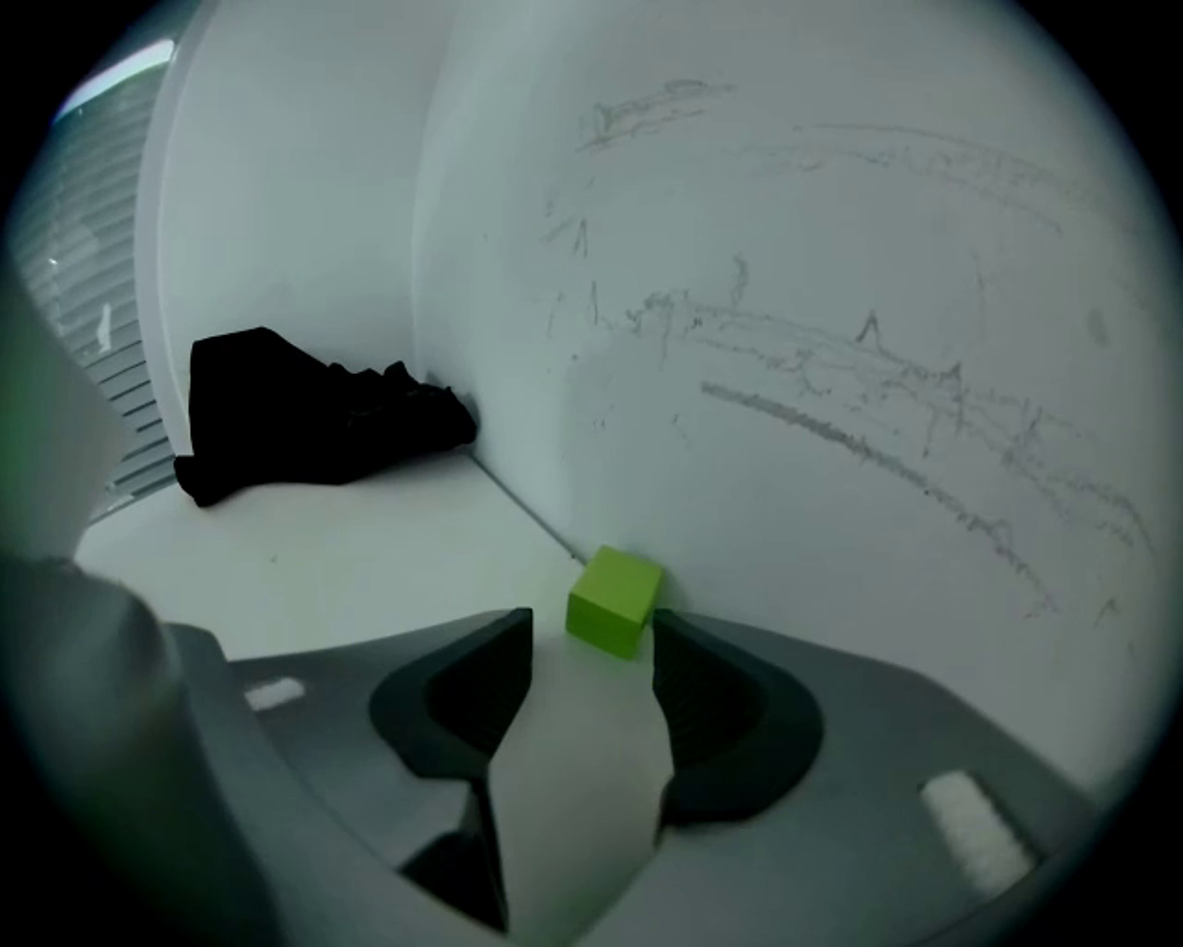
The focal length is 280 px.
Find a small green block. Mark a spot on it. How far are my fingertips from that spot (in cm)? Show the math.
Where the fingertips would meet: pixel (574, 604), depth ≈ 10.7 cm
Small green block: pixel (614, 600), depth ≈ 9.4 cm
Ahead = object depth − fingertip depth = 9.4 − 10.7 = -1.3 cm
Right of the fingertips ≈ 1.5 cm
Down from the fingertips ≈ -0.8 cm
Total distance = √(ahead² + right² + down²) = √((-1.3)² + 1.5² + (-0.8)²) = 2.1 cm
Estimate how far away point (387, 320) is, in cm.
23.9
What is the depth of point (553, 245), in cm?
9.9
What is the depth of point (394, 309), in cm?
23.9
